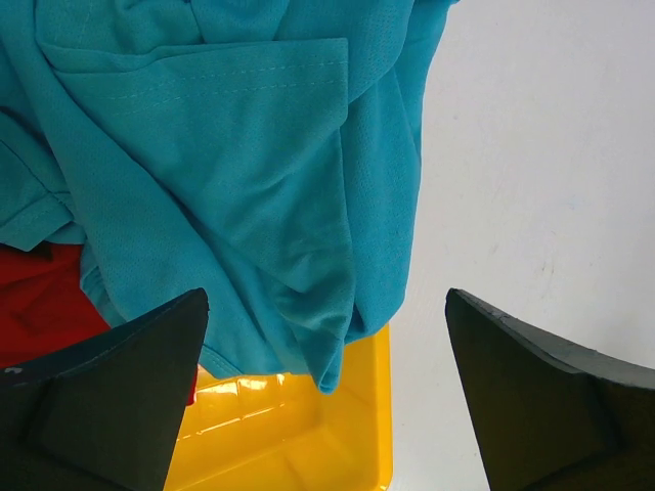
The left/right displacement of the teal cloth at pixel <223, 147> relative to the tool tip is 1.6 inches to the left.
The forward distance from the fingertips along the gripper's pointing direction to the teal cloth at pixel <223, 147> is 2.3 inches.
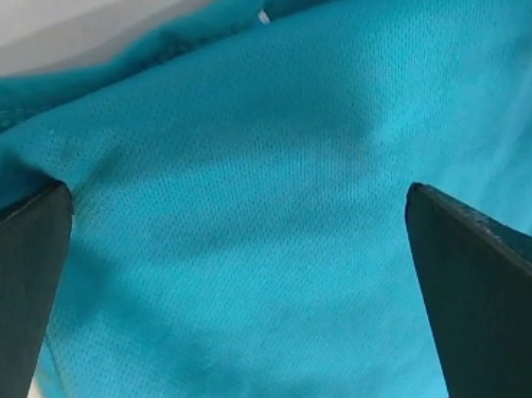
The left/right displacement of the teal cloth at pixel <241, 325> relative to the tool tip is 0.1 inches to the right.
